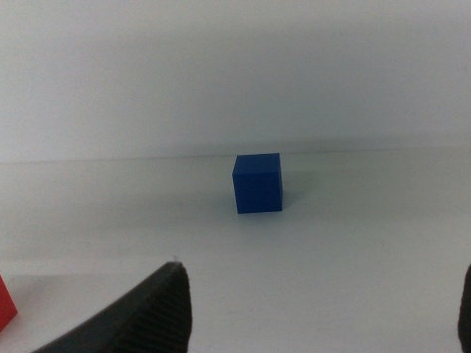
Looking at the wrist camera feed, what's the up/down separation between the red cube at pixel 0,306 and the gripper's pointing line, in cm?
14.9 down
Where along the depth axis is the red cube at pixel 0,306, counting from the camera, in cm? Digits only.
35.6
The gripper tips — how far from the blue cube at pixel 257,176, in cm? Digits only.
37.1
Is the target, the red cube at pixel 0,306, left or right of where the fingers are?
left
